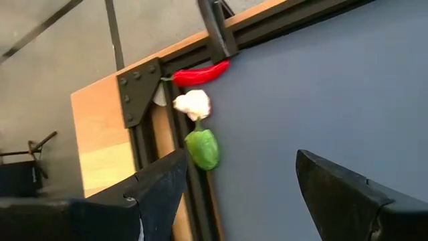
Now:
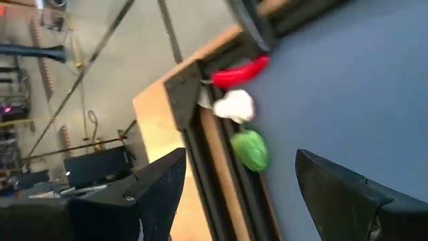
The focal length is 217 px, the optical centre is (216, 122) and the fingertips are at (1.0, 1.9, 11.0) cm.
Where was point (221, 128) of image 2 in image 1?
[173, 126]
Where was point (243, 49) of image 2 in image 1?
[207, 52]
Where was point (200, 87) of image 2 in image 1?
[159, 83]
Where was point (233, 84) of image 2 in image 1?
[194, 83]
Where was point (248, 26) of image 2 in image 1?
[214, 31]
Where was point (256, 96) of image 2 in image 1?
[214, 97]
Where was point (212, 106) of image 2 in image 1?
[169, 103]
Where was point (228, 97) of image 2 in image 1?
[188, 94]
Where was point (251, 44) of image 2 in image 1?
[215, 48]
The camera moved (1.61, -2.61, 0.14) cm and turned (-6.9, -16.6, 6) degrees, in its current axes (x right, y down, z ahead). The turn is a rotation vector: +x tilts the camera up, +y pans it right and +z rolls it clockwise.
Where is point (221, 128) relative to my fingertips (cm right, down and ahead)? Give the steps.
Same point in image 1: (173, 126)
Lens distortion: small
Without the rotation = (173, 126) rotated by (6.9, 16.6, -6) degrees = (236, 101)
Shift in y = 101 − 128 = -27 px
Pixels from centre = 101 − 122 = -21 px
Depth = (focal length × move down − pixels from centre × move ahead) / shift = (217 × (-2.61) − (-21) × 0.14) / (-27) = (-566.37 − (-2.94)) / (-27) = -563.43 / (-27) = 20.9 cm
Right of the camera = (x − centre x) × depth / focal length = (221 − 216) × 20.9 / 217 = 0.5 cm
Down from the camera = (y − centre y) × depth / focal length = (128 − 122) × 20.9 / 217 = 0.6 cm
Offset = (right, down, depth) − fingertips = (0.5, 0.6, 20.9) − (1.0, 1.9, 11.0) = (-0.5, -1.3, 9.9) cm
Is that point where the fingertips would close? no
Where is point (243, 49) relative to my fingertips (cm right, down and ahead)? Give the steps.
Same point in image 1: (207, 52)
Lens distortion: small
Without the rotation = (207, 52) rotated by (6.9, 16.6, -6) degrees = (263, 17)
Shift in y = 17 − 49 = -32 px
Pixels from centre = 17 − 122 = -105 px
Depth = (focal length × move down − pixels from centre × move ahead) / shift = (217 × (-2.61) − (-105) × 0.14) / (-32) = (-566.37 − (-14.7)) / (-32) = -551.67 / (-32) = 17.2 cm
Right of the camera = (x − centre x) × depth / focal length = (243 − 216) × 17.2 / 217 = 2.1 cm
Down from the camera = (y − centre y) × depth / focal length = (49 − 122) × 17.2 / 217 = -5.8 cm
Offset = (right, down, depth) − fingertips = (2.1, -5.8, 17.2) − (1.0, 1.9, 11.0) = (1.1, -7.7, 6.2) cm
Is that point where the fingertips would close? no
